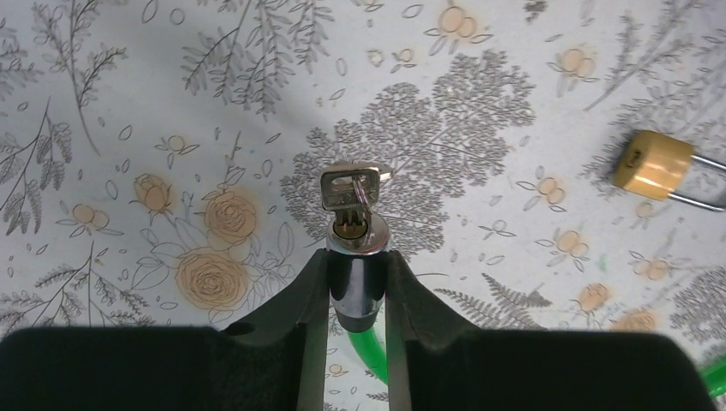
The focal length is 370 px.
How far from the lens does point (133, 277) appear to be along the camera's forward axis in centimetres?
20.0

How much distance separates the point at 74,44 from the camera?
15.8 centimetres

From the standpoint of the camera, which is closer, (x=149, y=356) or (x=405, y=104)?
(x=149, y=356)

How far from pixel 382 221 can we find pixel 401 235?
7.4 cm

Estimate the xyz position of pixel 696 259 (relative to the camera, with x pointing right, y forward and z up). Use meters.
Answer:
(0.192, 0.211, -0.029)

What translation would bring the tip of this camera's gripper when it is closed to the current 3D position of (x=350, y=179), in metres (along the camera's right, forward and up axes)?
(-0.002, -0.038, 0.028)

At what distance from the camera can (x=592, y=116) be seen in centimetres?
17.8

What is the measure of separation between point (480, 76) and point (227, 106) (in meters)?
0.12

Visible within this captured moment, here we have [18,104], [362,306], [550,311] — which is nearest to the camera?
[362,306]

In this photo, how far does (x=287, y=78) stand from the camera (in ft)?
0.55

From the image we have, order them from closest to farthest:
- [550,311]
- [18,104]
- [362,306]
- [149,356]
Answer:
1. [149,356]
2. [362,306]
3. [18,104]
4. [550,311]

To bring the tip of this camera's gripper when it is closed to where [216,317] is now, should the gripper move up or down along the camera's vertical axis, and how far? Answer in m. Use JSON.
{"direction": "down", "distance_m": 0.043}

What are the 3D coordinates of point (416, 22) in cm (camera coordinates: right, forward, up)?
(2.3, 16.1, 8.2)

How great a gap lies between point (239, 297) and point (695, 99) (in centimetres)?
25.6

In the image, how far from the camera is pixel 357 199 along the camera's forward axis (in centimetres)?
11.2

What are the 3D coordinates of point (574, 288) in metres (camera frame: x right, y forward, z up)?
(0.123, 0.214, -0.046)

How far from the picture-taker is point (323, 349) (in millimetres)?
120

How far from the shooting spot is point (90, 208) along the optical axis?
0.18 meters

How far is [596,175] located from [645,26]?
7.0 centimetres

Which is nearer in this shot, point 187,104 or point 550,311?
point 187,104

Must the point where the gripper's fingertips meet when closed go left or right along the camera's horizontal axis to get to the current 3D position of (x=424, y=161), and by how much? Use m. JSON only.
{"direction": "right", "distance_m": 0.032}

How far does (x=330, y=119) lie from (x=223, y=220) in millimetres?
76

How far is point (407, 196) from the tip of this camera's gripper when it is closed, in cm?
5.3

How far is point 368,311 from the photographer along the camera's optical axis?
14.4cm

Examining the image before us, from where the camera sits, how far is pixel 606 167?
0.19 metres

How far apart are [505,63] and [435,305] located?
0.13m

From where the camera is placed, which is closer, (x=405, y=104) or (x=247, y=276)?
(x=405, y=104)
